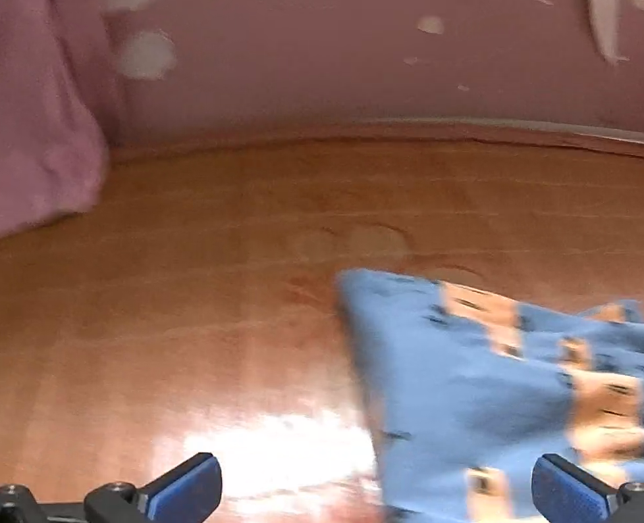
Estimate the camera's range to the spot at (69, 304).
32.4 cm
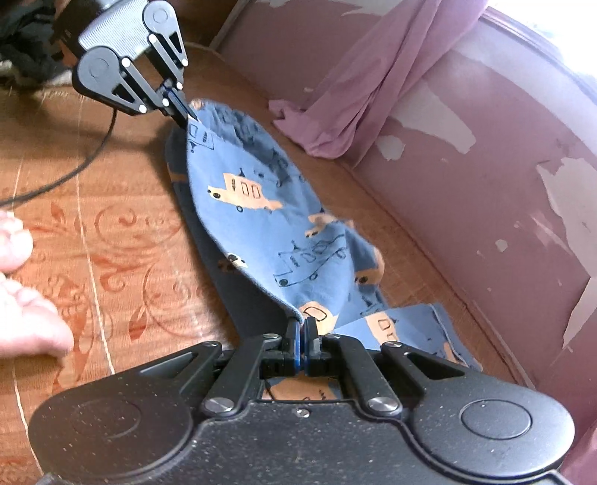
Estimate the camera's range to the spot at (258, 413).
5.2 cm
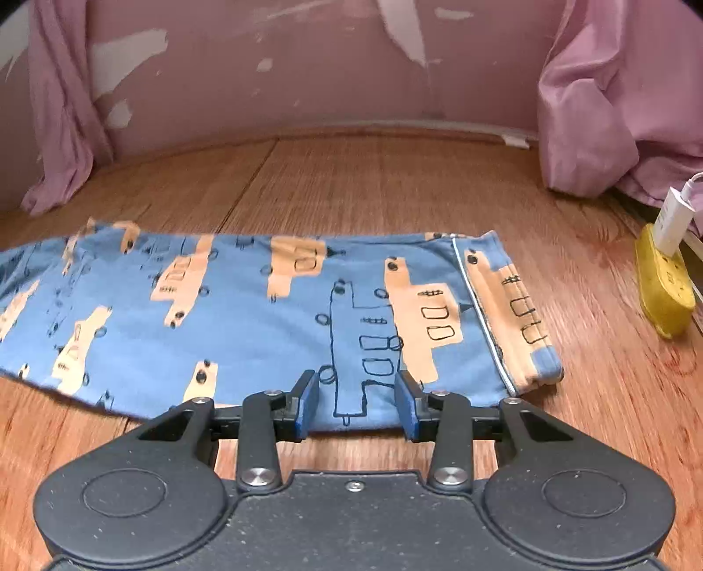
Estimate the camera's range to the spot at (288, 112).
53.3 cm
